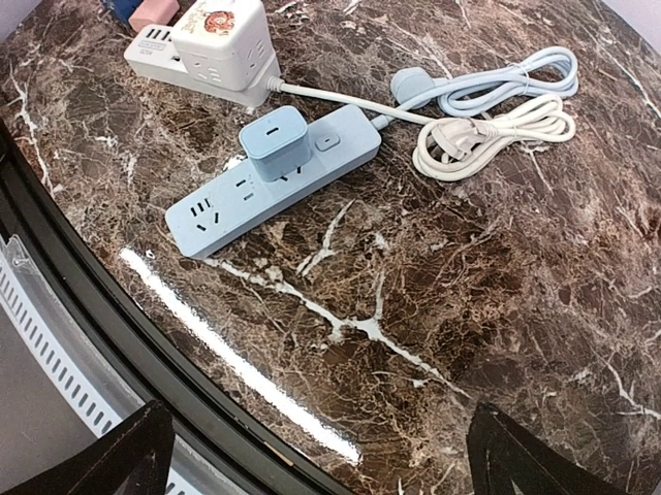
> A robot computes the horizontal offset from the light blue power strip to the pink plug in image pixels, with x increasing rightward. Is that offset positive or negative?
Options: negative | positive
negative
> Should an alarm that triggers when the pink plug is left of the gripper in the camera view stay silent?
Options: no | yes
no
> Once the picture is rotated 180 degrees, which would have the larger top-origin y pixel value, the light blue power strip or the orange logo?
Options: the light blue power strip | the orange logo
the orange logo
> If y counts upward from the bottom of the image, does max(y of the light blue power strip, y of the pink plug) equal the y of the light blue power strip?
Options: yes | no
no
